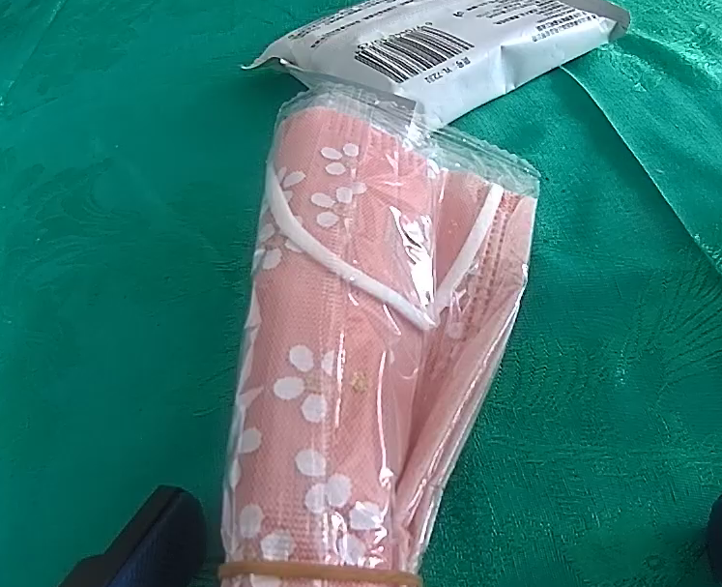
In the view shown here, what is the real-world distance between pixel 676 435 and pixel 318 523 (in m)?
0.08

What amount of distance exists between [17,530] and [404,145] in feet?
0.43

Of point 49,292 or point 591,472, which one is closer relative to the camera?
point 591,472

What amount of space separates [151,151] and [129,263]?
0.176 ft

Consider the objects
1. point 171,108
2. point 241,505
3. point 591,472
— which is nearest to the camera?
point 241,505

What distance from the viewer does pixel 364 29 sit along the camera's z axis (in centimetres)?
19.0

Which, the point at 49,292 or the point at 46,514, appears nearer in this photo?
the point at 46,514

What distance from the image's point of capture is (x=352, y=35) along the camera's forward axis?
0.619 ft

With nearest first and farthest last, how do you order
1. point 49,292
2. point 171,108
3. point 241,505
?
point 241,505
point 49,292
point 171,108

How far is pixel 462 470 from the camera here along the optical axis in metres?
0.11

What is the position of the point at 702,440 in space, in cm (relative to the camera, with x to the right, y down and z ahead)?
(7.2, 3.1, 10.9)

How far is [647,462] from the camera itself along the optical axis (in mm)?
108

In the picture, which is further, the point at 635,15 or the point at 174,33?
the point at 174,33

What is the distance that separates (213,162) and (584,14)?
0.14 metres

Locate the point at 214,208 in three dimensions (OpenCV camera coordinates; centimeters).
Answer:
(-4.4, -2.5, 17.3)

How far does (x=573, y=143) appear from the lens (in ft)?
0.57

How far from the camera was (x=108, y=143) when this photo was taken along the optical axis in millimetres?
206

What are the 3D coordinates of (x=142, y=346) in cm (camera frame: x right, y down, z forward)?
(-5.6, 1.3, 14.5)

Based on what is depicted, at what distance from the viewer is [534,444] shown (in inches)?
4.52

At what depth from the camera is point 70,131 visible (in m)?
0.22

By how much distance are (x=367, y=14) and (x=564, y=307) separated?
136 mm

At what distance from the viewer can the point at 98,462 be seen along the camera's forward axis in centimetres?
12.5

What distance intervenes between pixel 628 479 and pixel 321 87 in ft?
0.48
